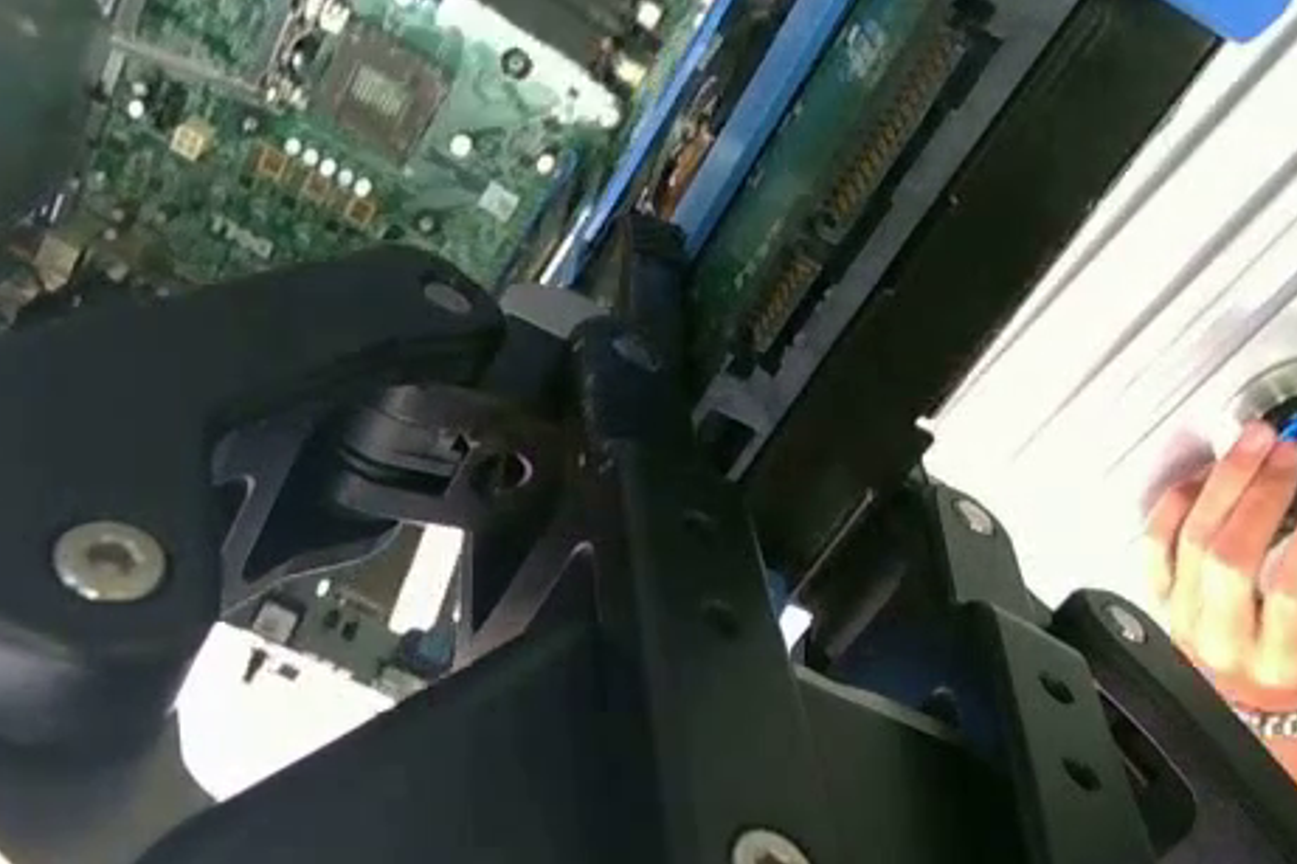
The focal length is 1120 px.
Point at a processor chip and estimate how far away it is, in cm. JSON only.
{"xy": [384, 88], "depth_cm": 41.0}
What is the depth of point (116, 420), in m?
0.08
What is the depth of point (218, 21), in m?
0.40
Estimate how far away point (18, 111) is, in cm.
36.7
